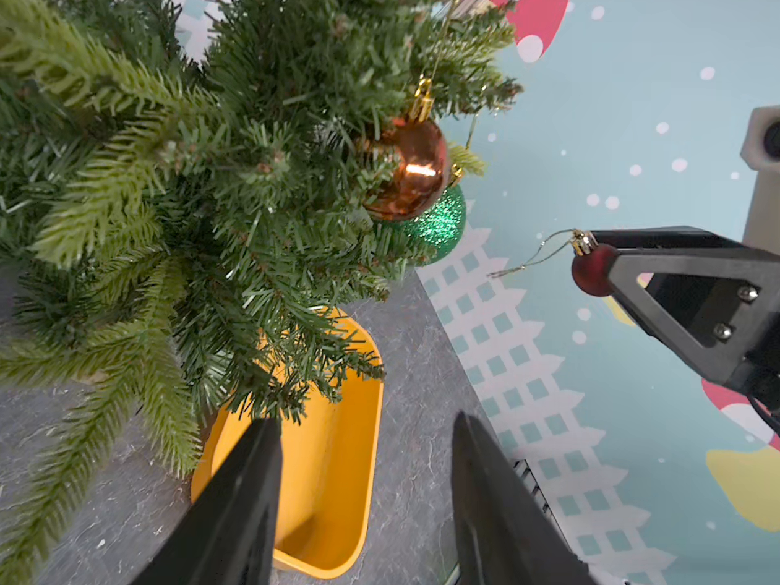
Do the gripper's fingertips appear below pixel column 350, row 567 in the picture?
no
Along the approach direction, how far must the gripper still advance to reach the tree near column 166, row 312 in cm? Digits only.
12
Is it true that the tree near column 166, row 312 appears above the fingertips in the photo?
yes
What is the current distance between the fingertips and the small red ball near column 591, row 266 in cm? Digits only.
19
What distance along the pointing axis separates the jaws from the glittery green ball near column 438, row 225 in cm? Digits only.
14
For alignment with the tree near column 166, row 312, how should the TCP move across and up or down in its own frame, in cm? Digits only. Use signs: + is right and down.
-10, 4
